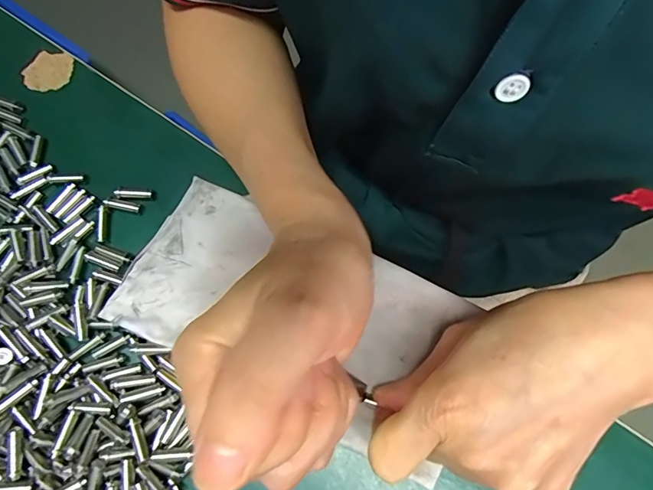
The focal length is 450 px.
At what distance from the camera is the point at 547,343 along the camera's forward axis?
169 millimetres

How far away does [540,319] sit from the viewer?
0.174m

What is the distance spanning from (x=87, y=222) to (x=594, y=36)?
24.0 cm

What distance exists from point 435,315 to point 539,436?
7.8cm

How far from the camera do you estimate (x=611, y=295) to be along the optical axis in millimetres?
176

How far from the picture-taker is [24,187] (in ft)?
0.803

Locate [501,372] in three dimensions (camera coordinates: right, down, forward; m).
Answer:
(0.064, 0.047, 0.167)

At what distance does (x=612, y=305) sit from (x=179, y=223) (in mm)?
201

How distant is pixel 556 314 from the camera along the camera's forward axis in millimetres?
175

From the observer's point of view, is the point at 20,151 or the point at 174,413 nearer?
the point at 174,413

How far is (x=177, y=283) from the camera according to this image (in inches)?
9.14

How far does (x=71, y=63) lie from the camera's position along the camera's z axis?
27.4cm

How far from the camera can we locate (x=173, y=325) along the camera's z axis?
22.5 centimetres

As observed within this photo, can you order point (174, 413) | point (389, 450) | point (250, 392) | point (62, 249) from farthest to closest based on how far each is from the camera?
point (62, 249)
point (174, 413)
point (389, 450)
point (250, 392)

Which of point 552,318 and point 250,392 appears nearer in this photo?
point 250,392

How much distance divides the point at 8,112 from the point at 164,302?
0.501 feet

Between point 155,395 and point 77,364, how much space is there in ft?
0.144

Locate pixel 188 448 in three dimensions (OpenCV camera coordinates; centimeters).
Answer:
(-6.5, 9.6, 20.8)

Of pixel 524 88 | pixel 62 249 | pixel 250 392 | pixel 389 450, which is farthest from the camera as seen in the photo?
pixel 62 249

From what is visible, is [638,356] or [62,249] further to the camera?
[62,249]

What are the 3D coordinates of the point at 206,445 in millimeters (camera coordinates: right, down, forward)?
(-31, 52, 113)

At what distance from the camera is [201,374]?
12.9 centimetres

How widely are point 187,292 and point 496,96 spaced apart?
170mm
